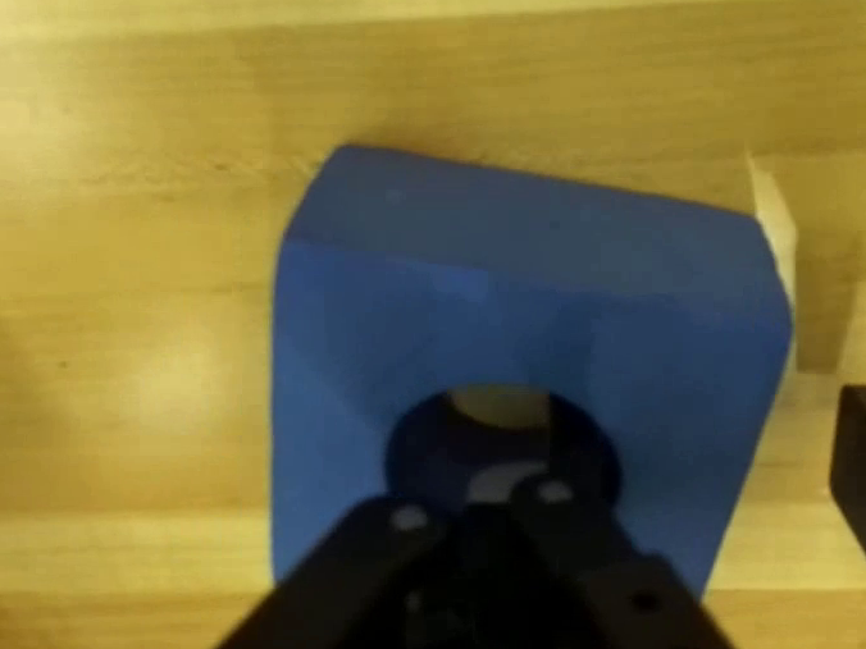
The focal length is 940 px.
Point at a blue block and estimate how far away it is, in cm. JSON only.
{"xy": [531, 330], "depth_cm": 13.5}
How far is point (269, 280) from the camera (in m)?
0.17
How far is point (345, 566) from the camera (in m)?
0.11
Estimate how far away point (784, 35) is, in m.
0.15
